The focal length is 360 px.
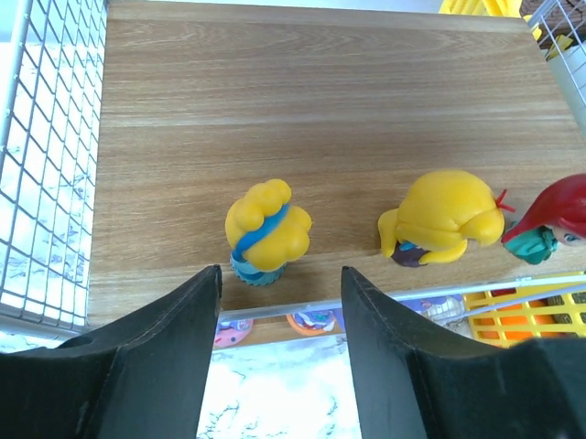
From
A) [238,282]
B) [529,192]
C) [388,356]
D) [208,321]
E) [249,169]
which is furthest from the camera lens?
[529,192]

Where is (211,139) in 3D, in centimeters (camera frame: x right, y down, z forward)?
(-4.4, -4.4, 18.5)

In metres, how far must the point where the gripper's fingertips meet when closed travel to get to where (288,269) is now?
0.018

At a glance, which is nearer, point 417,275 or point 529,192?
point 417,275

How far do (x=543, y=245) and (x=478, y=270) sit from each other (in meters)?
0.034

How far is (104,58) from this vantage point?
192 millimetres

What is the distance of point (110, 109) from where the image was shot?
182 mm

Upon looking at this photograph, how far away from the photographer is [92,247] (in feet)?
0.516

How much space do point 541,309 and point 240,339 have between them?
28.1 centimetres

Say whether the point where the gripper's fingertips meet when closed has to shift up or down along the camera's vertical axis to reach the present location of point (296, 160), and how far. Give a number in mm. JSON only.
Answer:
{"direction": "up", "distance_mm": 52}

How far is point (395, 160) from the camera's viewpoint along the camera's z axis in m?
0.198

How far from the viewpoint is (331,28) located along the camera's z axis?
228 mm

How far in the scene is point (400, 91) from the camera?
217mm

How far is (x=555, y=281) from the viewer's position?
194 mm

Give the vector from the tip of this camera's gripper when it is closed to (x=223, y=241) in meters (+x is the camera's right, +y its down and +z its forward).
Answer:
(-0.027, -0.010, 0.018)

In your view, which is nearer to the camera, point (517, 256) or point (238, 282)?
point (238, 282)

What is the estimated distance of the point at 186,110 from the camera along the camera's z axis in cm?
18.9

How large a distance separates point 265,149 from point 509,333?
32.7 centimetres

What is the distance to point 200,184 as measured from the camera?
0.175 meters

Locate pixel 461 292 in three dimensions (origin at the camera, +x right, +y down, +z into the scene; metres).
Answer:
(0.086, 0.035, 0.185)

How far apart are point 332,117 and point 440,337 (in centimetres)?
15.5

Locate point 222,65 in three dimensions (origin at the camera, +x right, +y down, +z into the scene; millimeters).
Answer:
(-41, -90, 203)

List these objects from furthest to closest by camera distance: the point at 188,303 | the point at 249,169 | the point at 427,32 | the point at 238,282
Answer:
the point at 427,32 > the point at 249,169 > the point at 238,282 > the point at 188,303

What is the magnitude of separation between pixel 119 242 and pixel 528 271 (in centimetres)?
20.5

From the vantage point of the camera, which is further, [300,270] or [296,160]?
[296,160]

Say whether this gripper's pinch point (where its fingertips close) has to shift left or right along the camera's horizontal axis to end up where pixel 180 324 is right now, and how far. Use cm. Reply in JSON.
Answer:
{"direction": "left", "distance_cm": 2.3}

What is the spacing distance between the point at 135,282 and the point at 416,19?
24.2 cm
